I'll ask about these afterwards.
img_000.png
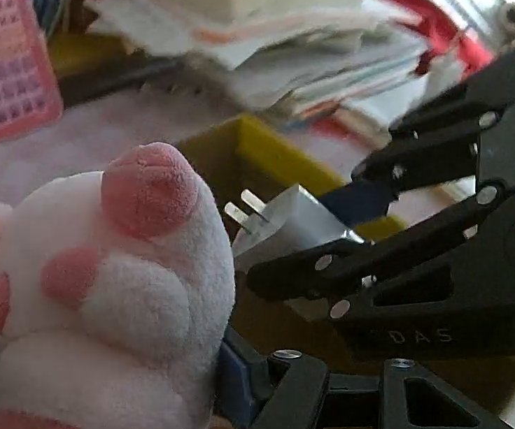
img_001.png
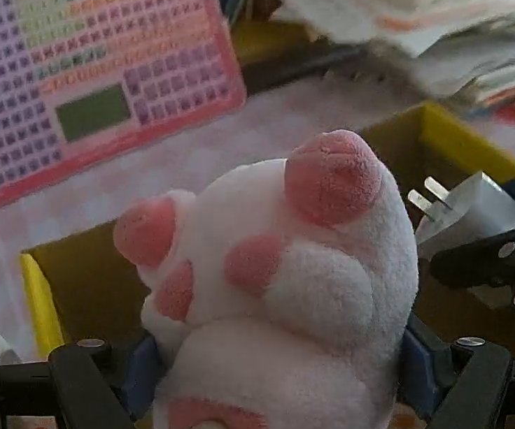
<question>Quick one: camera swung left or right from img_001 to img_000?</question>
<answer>Right.</answer>
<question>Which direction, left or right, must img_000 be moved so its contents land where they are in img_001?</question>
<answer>Right.</answer>
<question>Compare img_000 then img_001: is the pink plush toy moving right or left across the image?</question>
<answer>Right.</answer>
